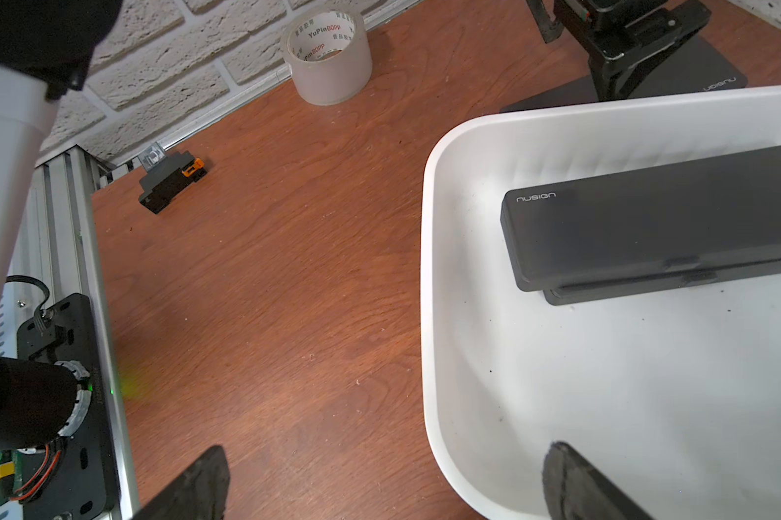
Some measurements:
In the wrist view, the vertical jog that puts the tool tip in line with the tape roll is 115 millimetres up.
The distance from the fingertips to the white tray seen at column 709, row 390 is 250 millimetres.
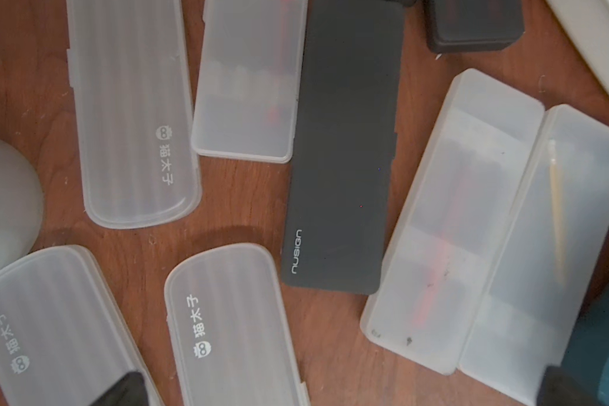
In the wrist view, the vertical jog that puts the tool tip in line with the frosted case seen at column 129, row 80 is 5 millimetres up.
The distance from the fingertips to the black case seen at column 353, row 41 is 229 millimetres.
